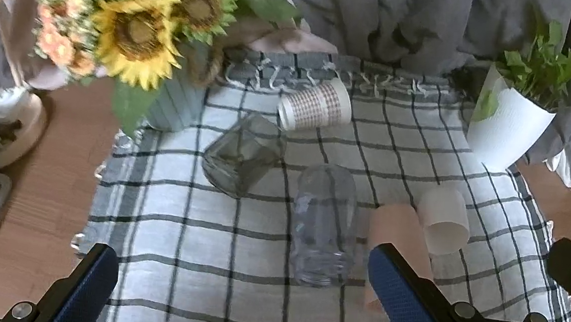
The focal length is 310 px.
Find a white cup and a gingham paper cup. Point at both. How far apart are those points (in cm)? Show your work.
White cup: pixel (440, 208), depth ≈ 29.3 cm
Gingham paper cup: pixel (325, 104), depth ≈ 41.0 cm
Gap across the image ≈ 17.2 cm
Depth gap = 41.0 − 29.3 = 11.7 cm
Straight-line distance = √(gap across the image² + depth gap²) = √(17.2² + 11.7²) = 20.8 cm
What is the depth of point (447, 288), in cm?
27.9
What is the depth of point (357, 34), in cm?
46.7
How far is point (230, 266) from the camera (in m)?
0.31
